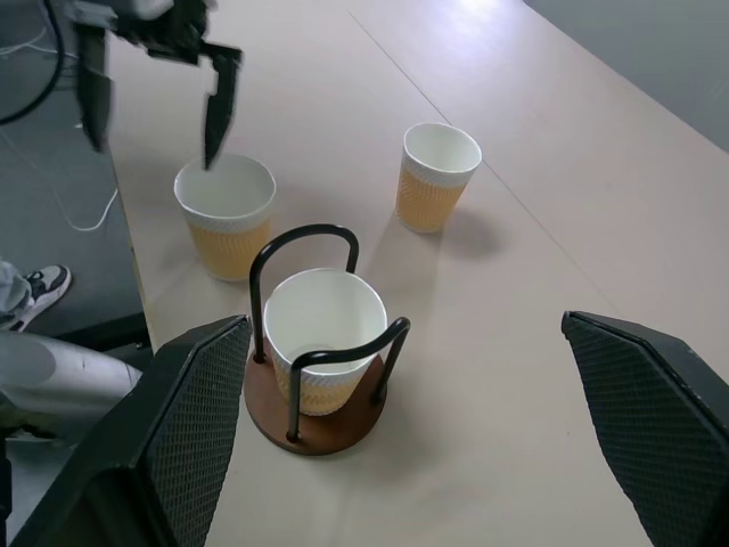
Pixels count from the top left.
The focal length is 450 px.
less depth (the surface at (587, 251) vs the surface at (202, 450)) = The surface at (202, 450).
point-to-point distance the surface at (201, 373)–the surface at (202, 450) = 0.5 inches.
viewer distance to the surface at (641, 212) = 21.2 inches.
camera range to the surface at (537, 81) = 27.1 inches.
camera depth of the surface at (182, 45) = 11.9 inches.
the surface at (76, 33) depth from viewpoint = 11.0 inches.
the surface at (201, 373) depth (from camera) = 3.0 inches.
